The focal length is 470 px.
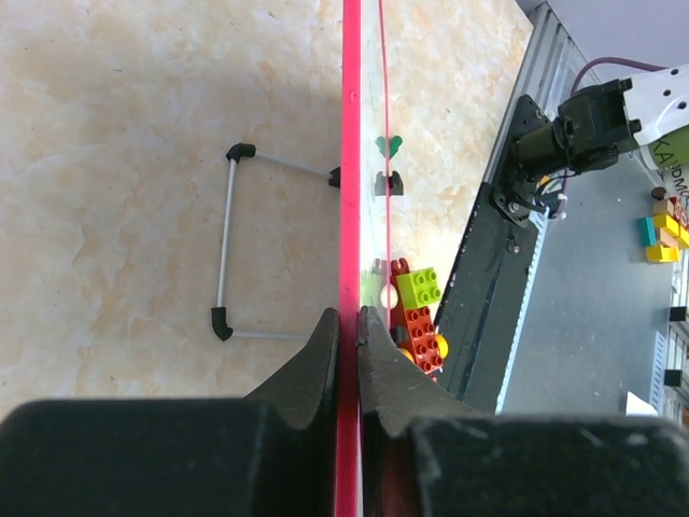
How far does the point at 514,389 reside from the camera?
53.7 centimetres

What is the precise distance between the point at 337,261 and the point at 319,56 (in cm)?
20.0

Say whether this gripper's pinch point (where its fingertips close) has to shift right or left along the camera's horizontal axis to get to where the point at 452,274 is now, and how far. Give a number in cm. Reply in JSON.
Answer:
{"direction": "right", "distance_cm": 11.8}

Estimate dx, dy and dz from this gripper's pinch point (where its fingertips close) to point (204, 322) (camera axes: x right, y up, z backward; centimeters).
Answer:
(-10.6, -2.8, -19.5)

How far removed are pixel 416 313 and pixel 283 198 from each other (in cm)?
16.0

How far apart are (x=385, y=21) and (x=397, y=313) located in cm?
32.7

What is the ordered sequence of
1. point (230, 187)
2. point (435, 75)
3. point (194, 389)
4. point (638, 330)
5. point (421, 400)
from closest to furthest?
point (421, 400) → point (194, 389) → point (230, 187) → point (435, 75) → point (638, 330)

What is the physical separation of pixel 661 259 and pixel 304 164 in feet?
2.33

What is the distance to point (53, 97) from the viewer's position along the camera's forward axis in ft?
1.02

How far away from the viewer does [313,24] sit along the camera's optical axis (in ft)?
1.48

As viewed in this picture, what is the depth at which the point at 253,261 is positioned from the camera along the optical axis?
14.76 inches

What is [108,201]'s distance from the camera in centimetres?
31.9

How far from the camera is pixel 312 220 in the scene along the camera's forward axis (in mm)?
415

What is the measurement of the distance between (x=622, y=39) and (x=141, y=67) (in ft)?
2.48

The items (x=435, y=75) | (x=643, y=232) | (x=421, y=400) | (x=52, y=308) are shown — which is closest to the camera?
(x=421, y=400)

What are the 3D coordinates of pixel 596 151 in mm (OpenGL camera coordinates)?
(282, 120, -512)

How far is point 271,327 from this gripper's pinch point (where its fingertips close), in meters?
0.24

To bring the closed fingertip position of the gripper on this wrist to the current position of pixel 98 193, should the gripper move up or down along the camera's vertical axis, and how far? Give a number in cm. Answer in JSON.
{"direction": "up", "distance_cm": 6.4}

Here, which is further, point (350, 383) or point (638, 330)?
point (638, 330)

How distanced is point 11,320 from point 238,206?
0.555ft

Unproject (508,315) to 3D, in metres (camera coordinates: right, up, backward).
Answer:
(0.197, -0.068, -0.555)

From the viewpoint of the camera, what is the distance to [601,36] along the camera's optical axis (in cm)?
75.2

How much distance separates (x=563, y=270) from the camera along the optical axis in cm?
64.2

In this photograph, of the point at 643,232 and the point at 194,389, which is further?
the point at 643,232

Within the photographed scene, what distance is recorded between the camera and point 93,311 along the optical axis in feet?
1.00

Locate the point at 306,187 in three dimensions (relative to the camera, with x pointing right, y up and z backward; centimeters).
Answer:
(-3.4, 6.3, -41.6)

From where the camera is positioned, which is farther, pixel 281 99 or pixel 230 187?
pixel 281 99
